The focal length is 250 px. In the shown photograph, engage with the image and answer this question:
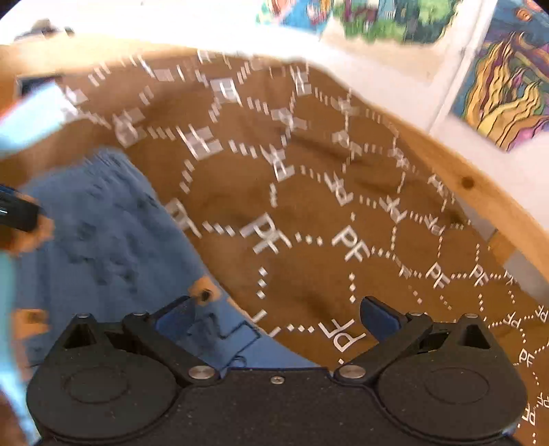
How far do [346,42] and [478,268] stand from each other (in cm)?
48.9

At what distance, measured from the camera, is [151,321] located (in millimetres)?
86

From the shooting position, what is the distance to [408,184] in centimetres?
27.9

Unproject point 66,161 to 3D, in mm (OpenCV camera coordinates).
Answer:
(-171, -62, 150)

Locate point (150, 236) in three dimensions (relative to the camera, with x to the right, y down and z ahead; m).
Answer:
(-0.086, 0.000, 0.160)

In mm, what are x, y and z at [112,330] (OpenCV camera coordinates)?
(-57, 33, 72)

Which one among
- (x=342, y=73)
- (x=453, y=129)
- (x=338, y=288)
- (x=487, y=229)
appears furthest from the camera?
(x=342, y=73)

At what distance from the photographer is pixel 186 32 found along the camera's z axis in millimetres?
716

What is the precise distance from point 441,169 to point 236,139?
307 mm

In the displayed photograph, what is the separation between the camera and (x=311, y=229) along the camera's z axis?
0.706ft

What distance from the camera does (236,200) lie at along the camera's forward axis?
205 mm

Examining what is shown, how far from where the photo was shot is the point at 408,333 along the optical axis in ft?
0.241

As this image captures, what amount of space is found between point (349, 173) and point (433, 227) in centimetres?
13.5

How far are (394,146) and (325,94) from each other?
0.374 ft

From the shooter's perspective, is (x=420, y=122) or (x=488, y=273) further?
(x=420, y=122)

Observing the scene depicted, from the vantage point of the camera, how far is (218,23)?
611mm

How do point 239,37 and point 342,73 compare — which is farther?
point 239,37

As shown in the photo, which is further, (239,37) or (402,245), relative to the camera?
(239,37)

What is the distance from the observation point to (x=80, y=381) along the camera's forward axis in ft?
0.134

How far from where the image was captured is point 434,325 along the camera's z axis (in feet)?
0.260

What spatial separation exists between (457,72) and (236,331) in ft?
1.689

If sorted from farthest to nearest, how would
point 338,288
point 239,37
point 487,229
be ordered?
point 239,37, point 487,229, point 338,288

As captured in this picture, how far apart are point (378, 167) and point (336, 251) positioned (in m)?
0.129
